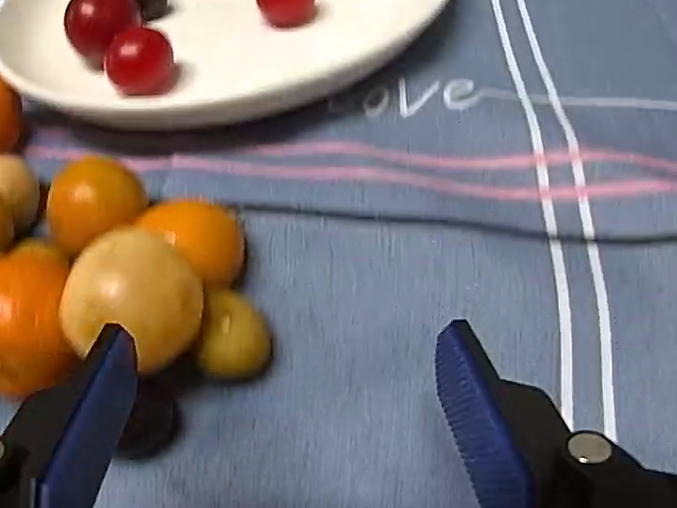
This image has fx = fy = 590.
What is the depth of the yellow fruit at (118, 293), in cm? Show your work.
Actual size ≈ 3.7 cm
Opposite edges: (68, 276), (202, 322)
Apparent size = √((202 − 68)² + (322 − 276)²) = 142 px
Distance from the camera = focal length × actual size ÷ apparent size = 590 × 3.7 ÷ 142 = 15.4 cm
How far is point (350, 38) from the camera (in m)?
0.277
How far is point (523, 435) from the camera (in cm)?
7.8
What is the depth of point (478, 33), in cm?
26.8
